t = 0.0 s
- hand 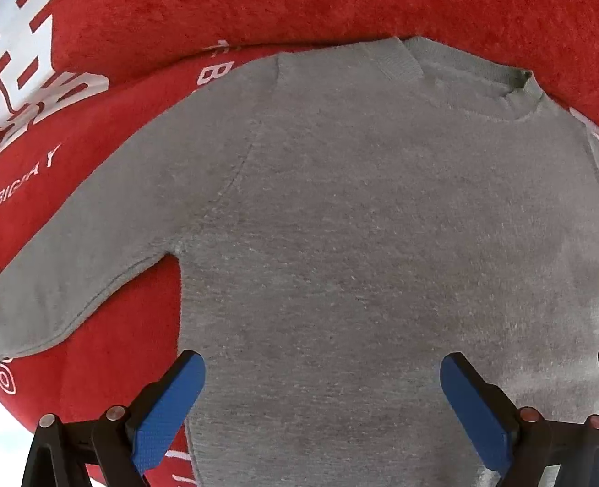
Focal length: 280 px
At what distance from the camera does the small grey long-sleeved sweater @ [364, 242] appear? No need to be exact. 17 centimeters
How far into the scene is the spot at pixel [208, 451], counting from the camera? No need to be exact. 14 centimeters
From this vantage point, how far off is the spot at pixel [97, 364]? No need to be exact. 17 centimeters
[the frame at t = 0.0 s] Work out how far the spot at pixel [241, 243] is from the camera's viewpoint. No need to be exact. 17 centimeters
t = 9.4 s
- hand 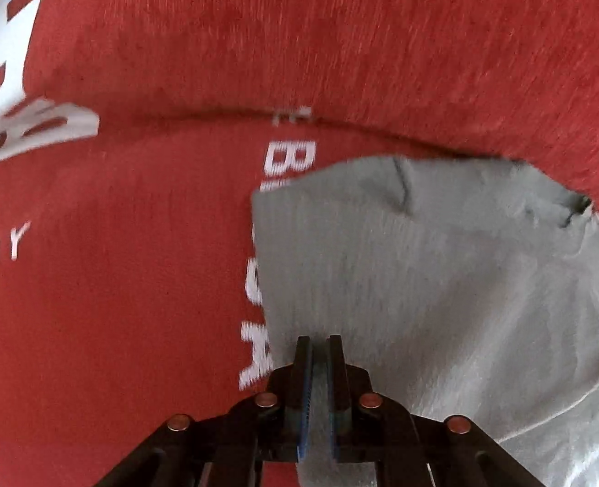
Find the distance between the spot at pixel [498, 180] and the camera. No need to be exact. 20 centimeters
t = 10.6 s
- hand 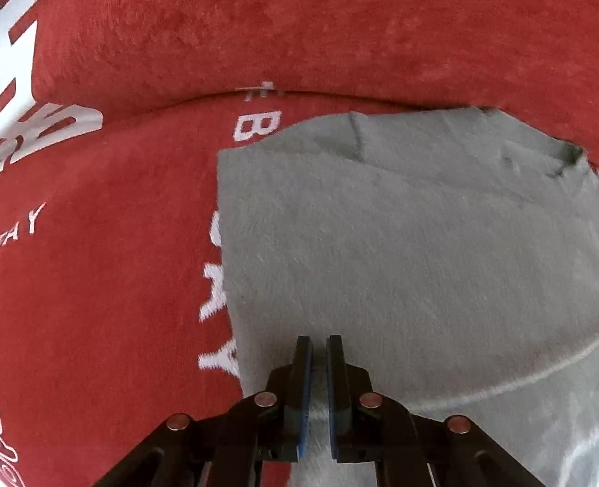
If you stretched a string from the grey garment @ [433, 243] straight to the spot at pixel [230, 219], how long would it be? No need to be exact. 14 centimeters
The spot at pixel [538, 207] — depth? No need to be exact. 20 centimeters
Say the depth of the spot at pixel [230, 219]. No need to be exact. 19 centimeters
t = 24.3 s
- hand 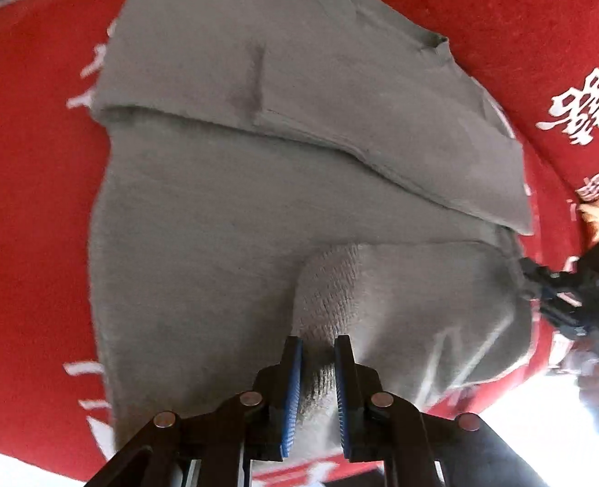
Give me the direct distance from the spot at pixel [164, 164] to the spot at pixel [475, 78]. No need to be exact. 42 centimeters
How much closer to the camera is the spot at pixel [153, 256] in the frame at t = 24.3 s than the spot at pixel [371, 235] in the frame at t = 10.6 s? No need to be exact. 3 centimeters
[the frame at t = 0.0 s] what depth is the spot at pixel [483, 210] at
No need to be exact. 16 centimeters
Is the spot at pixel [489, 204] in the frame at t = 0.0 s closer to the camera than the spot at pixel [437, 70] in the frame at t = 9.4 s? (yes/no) no
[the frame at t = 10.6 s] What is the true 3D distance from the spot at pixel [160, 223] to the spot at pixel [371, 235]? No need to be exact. 15 centimeters
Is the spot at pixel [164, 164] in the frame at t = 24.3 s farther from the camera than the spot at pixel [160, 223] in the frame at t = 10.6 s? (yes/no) no
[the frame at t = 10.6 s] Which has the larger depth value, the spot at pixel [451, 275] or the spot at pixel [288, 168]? the spot at pixel [288, 168]
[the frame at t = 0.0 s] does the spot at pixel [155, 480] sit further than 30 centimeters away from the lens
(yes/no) no
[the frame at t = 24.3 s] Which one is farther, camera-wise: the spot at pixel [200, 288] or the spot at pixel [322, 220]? the spot at pixel [322, 220]
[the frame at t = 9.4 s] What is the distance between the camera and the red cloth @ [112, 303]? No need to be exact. 15 centimeters
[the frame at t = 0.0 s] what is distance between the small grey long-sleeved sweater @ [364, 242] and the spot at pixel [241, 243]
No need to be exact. 7 centimeters
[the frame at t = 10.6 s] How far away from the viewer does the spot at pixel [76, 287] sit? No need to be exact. 18 centimeters
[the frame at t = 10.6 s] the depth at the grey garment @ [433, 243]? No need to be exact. 17 centimeters
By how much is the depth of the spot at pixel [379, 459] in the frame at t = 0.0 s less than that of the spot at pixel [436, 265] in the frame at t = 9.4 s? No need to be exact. 4 centimeters
